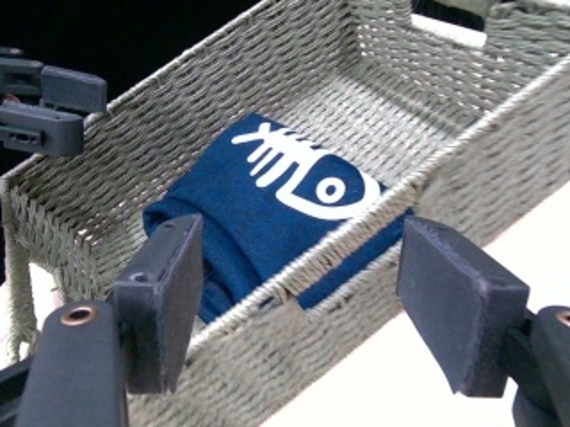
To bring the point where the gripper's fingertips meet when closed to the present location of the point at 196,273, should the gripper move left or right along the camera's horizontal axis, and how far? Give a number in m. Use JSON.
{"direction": "left", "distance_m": 0.024}

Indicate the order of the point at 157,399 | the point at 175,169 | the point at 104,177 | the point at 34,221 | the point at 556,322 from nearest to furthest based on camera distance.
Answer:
the point at 556,322
the point at 157,399
the point at 34,221
the point at 104,177
the point at 175,169

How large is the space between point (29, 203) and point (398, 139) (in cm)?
34.6

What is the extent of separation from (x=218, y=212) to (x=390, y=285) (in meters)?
0.14

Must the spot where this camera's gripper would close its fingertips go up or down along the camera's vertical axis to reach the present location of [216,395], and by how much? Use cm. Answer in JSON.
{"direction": "down", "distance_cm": 9.4}

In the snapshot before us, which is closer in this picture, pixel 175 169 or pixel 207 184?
pixel 207 184

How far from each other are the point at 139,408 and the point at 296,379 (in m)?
0.10

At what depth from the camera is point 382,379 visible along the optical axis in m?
0.26

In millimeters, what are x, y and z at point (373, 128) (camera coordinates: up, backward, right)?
(83, -387, 86)

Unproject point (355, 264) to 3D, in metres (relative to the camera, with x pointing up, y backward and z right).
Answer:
(-0.033, -0.258, 0.046)

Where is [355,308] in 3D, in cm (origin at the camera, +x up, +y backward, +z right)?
(-5.8, -23.7, 4.2)

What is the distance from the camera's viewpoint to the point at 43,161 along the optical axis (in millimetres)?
336

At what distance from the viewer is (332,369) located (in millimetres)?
270

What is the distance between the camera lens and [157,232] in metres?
0.09

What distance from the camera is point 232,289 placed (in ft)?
0.86

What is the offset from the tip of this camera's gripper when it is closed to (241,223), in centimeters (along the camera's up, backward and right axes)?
(-0.1, -18.4, -3.6)

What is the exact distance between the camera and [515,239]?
28.4cm

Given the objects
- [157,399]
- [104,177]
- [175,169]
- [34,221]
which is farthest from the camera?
[175,169]

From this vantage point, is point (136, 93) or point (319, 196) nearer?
point (319, 196)

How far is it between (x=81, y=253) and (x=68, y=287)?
3.12 inches

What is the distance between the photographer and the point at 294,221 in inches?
11.30

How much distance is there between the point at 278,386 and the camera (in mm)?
241

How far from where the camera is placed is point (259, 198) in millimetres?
307

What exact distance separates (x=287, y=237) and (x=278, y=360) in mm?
88

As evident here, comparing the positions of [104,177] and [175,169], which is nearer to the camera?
[104,177]

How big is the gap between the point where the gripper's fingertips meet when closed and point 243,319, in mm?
85

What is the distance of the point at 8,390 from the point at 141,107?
1.096ft
